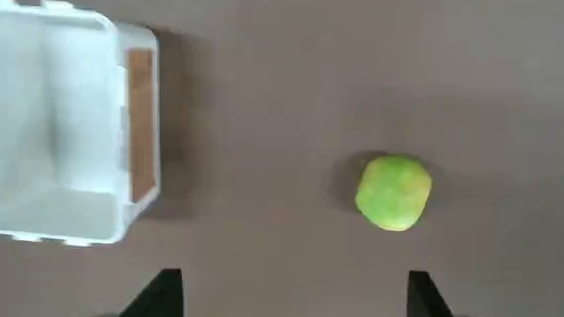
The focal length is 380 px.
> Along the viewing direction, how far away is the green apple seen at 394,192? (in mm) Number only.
392
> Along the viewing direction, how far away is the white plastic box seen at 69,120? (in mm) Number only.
451
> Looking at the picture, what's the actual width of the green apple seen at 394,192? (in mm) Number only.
73
